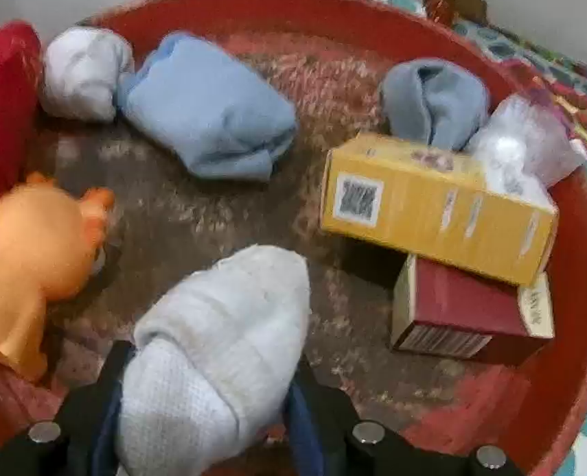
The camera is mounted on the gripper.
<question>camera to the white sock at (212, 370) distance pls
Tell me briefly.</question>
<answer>That's 9.5 centimeters.</answer>
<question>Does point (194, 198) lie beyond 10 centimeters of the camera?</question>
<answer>Yep</answer>
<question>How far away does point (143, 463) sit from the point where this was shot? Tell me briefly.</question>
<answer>Maybe 8.1 centimeters.</answer>
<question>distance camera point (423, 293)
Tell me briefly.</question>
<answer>Somewhere near 14.2 centimeters.</answer>
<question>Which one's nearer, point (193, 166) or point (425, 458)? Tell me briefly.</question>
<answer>Pretty sure it's point (425, 458).</answer>
